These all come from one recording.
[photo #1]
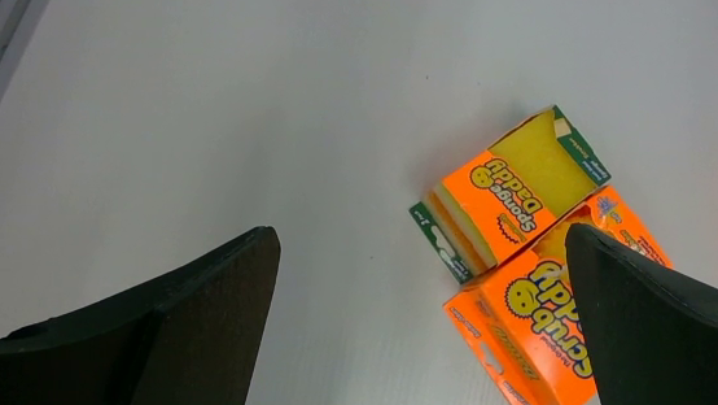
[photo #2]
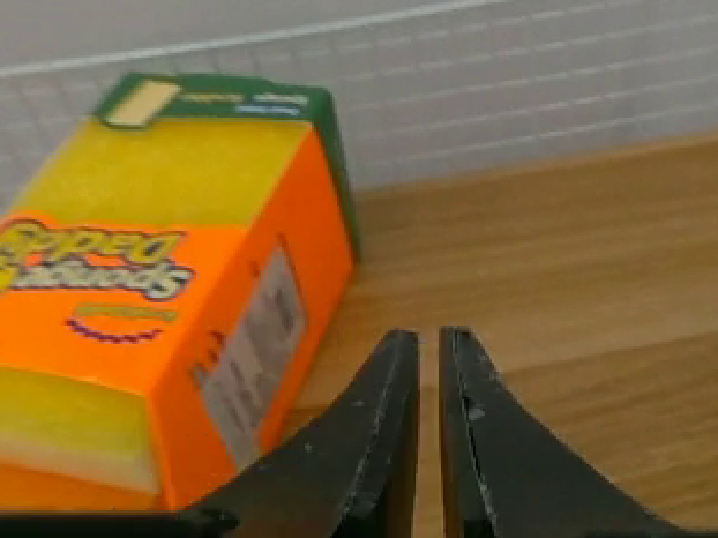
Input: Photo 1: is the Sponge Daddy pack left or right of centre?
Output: Right.
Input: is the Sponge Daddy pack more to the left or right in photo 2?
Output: Left.
